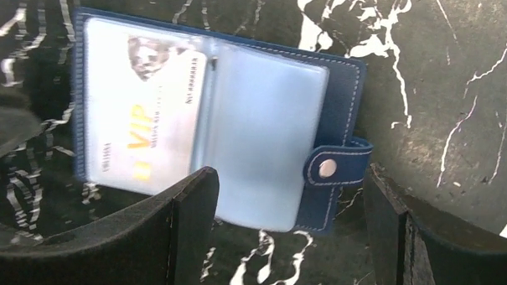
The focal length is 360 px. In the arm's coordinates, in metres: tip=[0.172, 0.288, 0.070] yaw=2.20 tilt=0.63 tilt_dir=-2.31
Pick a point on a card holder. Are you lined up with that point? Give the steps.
Card holder: pixel (273, 121)
Spot straight below the gripper: (301, 148)
Error right in the image ≈ -0.014 m
Error up in the image ≈ 0.014 m
Image right, in the arm's axes = (cos(yaw), sin(yaw)) = (cos(2.20), sin(2.20)) = (-0.589, 0.808)
Image up, in the arm's axes = (-sin(yaw), cos(yaw)) = (-0.808, -0.589)
Move = error right × image right + error up × image up = -0.014 × (-0.589, 0.808) + 0.014 × (-0.808, -0.589) = (-0.003, -0.020) m
Target = tip + move = (0.172, 0.288) + (-0.003, -0.020) = (0.169, 0.268) m
Length of the move = √((-0.003)² + (-0.020)²) = 0.02022 m
Lined up (within 0.02 m)? 0.02022 ≥ 0.02, so no
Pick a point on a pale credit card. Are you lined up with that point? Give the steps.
Pale credit card: pixel (145, 64)
Spot straight below the gripper: (301, 148)
Error right in the image ≈ -0.084 m
Error up in the image ≈ 0.041 m
Image right, in the arm's axes = (cos(yaw), sin(yaw)) = (cos(2.20), sin(2.20)) = (-0.589, 0.808)
Image up, in the arm's axes = (-sin(yaw), cos(yaw)) = (-0.808, -0.589)
Move = error right × image right + error up × image up = -0.084 × (-0.589, 0.808) + 0.041 × (-0.808, -0.589) = (0.016, -0.092) m
Target = tip + move = (0.172, 0.288) + (0.016, -0.092) = (0.188, 0.196) m
Length of the move = √(0.016² + (-0.092)²) = 0.093 m
Lined up (within 0.02 m)? 0.093 ≥ 0.02, so no
